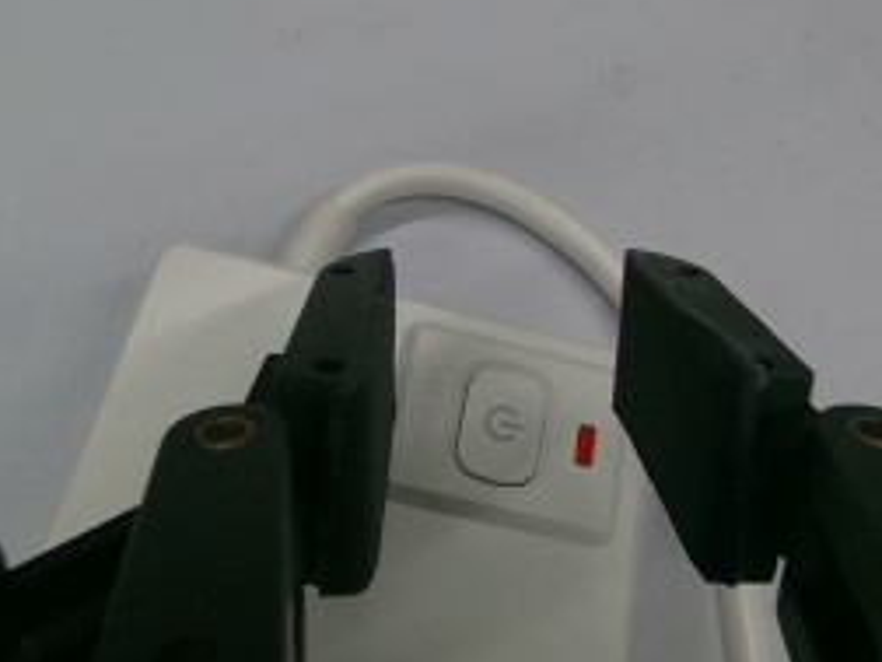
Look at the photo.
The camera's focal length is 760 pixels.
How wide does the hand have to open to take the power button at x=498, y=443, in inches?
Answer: I'd estimate 0.5in.
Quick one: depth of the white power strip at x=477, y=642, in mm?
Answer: It's about 109mm away.
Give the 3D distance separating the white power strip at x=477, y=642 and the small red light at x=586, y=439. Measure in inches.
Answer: Approximately 1.4in.
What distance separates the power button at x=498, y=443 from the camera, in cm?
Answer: Its depth is about 11.8cm.
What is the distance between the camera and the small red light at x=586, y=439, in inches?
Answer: 4.8in from the camera.
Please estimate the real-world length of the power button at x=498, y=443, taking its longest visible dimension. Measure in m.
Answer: Best guess, 0.017m.
